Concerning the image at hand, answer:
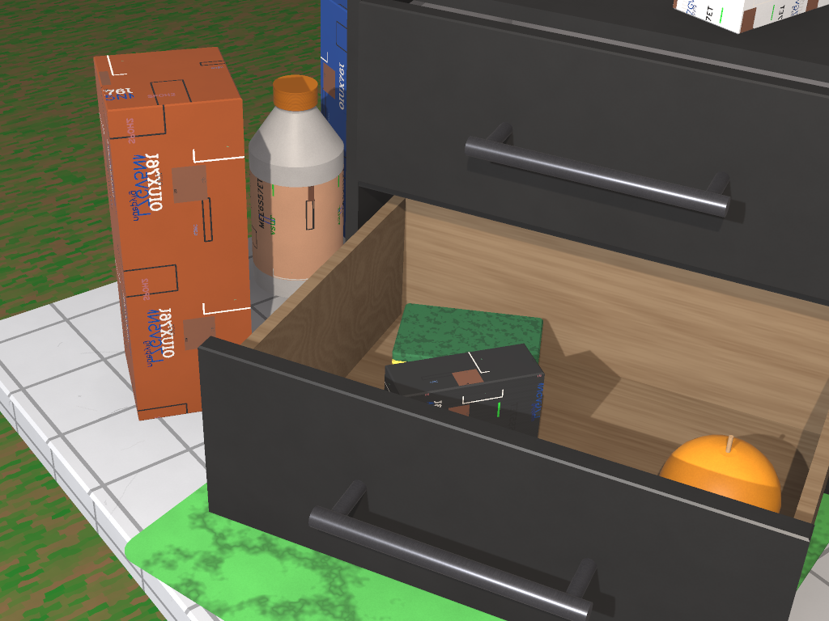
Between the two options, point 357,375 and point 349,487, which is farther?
point 357,375

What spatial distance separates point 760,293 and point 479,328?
17.3 cm

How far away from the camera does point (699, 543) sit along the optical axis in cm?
58.2

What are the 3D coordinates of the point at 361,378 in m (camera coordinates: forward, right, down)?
(0.826, -0.034, 0.044)

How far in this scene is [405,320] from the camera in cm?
82.3

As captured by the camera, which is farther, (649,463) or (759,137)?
(649,463)

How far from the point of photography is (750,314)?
775 millimetres

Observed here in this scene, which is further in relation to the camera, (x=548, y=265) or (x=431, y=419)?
(x=548, y=265)

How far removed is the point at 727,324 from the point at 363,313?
8.90 inches

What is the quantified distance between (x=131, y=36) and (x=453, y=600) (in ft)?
9.027

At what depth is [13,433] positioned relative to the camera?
6.281 feet

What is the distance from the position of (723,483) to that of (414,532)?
0.532ft

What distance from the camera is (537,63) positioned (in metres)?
0.695

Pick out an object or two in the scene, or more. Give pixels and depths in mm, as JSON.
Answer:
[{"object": "bottle", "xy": [295, 188], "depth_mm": 875}]

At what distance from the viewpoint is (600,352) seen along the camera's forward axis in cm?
83.6

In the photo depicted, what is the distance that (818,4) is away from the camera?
70.7 centimetres

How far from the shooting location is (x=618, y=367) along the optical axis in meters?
0.836

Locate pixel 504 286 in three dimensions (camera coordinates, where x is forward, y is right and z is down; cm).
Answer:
(84.2, 5.9, -1.6)
